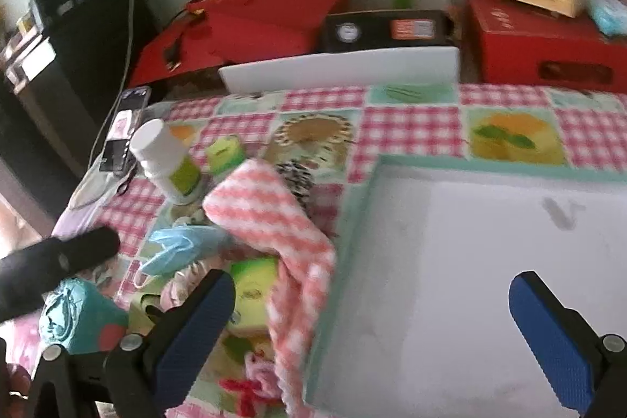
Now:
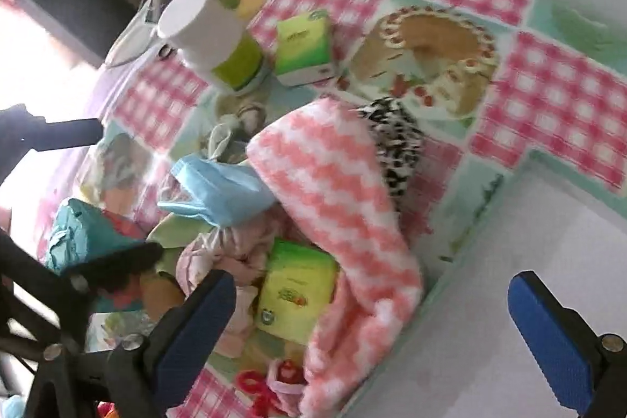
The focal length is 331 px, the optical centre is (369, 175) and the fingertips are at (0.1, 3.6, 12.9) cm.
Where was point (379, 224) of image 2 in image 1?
[293, 213]
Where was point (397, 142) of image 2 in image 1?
[294, 179]
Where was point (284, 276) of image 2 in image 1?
[242, 283]
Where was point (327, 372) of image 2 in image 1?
[288, 332]
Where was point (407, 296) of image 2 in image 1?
[327, 259]
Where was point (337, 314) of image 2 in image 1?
[284, 286]
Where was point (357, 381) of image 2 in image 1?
[312, 328]
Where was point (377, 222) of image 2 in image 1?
[292, 212]
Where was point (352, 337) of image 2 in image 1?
[299, 301]
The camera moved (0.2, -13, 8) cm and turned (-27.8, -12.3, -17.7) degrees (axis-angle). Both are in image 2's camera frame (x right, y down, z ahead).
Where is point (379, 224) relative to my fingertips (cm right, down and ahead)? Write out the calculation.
In image 1: (293, 213)
Lens distortion: small
Without the rotation = (293, 213) rotated by (27.8, 12.3, 17.7) degrees = (380, 34)
Shift in y = 34 - 224 = -190 px
Pixels from centre = 34 - 175 = -141 px
Depth = (focal length * move down - pixels from centre * move ahead) / shift = (331 * (-13) - (-141) * 8) / (-190) = (-4303 - (-1128)) / (-190) = -3175 / (-190) = 16.7 cm
Right of the camera = (x - centre x) * depth / focal length = (379 - 369) * 16.7 / 331 = 0.5 cm
Down from the camera = (y - centre y) * depth / focal length = (224 - 175) * 16.7 / 331 = 2.5 cm
From the fingertips = (right, down, depth) - fingertips = (0.5, 2.5, 16.7) - (0.1, 3.6, 12.9) = (0.4, -1.1, 3.8) cm
Between the fingers? no
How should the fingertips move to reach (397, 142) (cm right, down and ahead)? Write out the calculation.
In image 1: (294, 179)
Lens distortion: small
Without the rotation = (294, 179) rotated by (27.8, 12.3, 17.7) degrees = (391, -6)
Shift in y = -6 - 142 = -148 px
Pixels from centre = -6 - 175 = -181 px
Depth = (focal length * move down - pixels from centre * move ahead) / shift = (331 * (-13) - (-181) * 8) / (-148) = (-4303 - (-1448)) / (-148) = -2855 / (-148) = 19.3 cm
Right of the camera = (x - centre x) * depth / focal length = (397 - 369) * 19.3 / 331 = 1.6 cm
Down from the camera = (y - centre y) * depth / focal length = (142 - 175) * 19.3 / 331 = -1.9 cm
From the fingertips = (right, down, depth) - fingertips = (1.6, -1.9, 19.3) - (0.1, 3.6, 12.9) = (1.5, -5.5, 6.4) cm
Between the fingers? no
